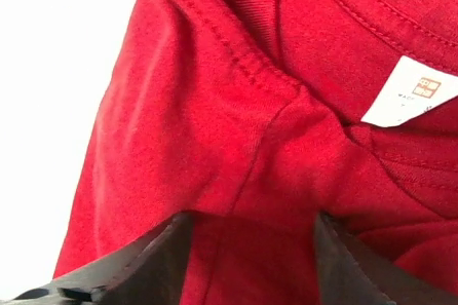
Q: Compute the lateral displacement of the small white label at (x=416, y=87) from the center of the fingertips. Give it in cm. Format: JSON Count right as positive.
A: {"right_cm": 5.2}
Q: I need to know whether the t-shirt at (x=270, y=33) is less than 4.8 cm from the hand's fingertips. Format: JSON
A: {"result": false}
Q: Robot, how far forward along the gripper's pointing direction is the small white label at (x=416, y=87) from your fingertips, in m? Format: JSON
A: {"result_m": 0.019}
